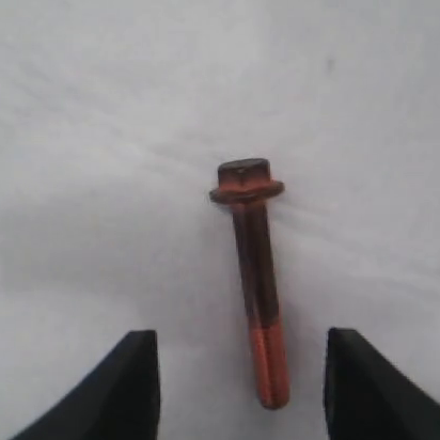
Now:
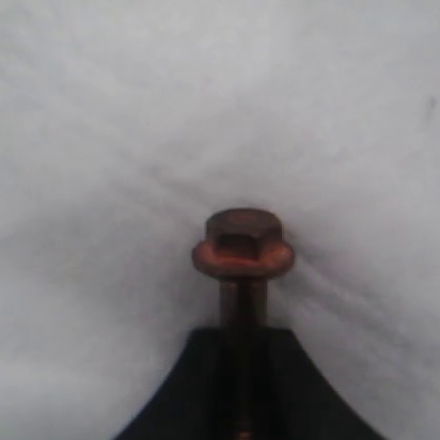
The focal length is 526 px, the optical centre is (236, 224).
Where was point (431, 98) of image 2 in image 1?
[355, 42]
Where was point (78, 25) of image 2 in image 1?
[84, 27]
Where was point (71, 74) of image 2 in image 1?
[83, 64]
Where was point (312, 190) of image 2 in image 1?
[277, 127]
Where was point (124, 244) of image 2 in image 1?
[140, 189]
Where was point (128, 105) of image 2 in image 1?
[128, 81]
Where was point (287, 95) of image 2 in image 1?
[245, 56]
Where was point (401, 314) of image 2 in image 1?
[368, 220]
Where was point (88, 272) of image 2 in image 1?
[115, 216]
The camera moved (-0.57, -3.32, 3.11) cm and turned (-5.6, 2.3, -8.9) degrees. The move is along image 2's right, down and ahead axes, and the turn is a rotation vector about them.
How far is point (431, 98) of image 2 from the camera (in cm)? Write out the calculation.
In image 1: (355, 42)
Lens distortion: small
Corrected for the turn = (355, 42) rotated by (5.6, -2.3, 8.9) degrees = (369, 4)
Parallax in y = 4 - 98 = -94 px
Pixels from centre = 4 - 224 = -220 px
Depth = (focal length * move down - pixels from centre * move ahead) / parallax = (526 * (-3.32) - (-220) * 3.11) / (-94) = (-1746.32 - (-684.2)) / (-94) = -1062.12 / (-94) = 11.3 cm
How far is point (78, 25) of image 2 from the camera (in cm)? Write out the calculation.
In image 1: (84, 27)
Lens distortion: small
Corrected for the turn = (84, 27) rotated by (5.6, -2.3, 8.9) degrees = (92, -61)
Parallax in y = -61 - 25 = -86 px
Pixels from centre = -61 - 224 = -285 px
Depth = (focal length * move down - pixels from centre * move ahead) / parallax = (526 * (-3.32) - (-285) * 3.11) / (-86) = (-1746.32 - (-886.35)) / (-86) = -859.97 / (-86) = 10.0 cm
